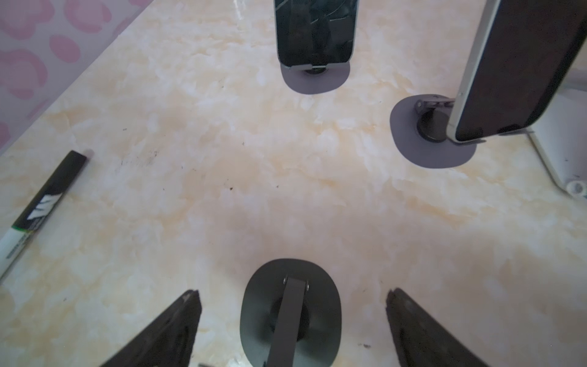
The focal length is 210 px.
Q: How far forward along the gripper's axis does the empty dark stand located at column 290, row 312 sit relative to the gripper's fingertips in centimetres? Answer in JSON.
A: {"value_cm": 3.2}
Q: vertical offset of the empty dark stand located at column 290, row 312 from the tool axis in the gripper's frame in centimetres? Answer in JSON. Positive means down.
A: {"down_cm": 5.6}
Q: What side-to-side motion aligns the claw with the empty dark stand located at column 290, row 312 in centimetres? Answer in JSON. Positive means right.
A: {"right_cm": -0.1}
